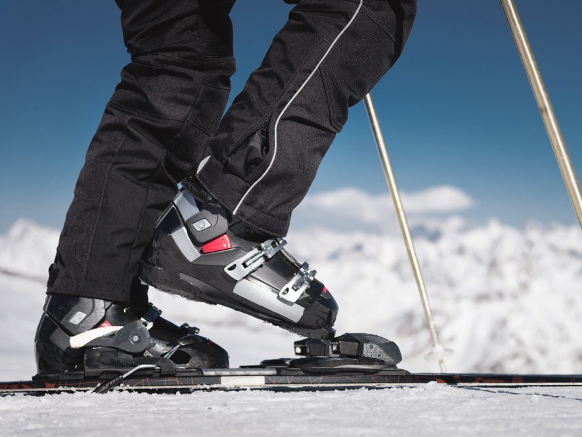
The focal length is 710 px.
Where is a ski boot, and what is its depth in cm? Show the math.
Location: (234, 269)
Endpoints: (155, 230), (334, 317)
Span in pixels = sqrt((334 - 155)^2 + (317 - 230)^2) = 199 px
Actual span: about 28.0 cm
Distance from the camera = focal length * actual span / span in pixels = 710 * 28.0 / 199 = 99.9 cm
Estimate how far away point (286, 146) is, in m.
0.949
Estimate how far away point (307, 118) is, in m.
0.961
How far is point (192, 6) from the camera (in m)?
1.085
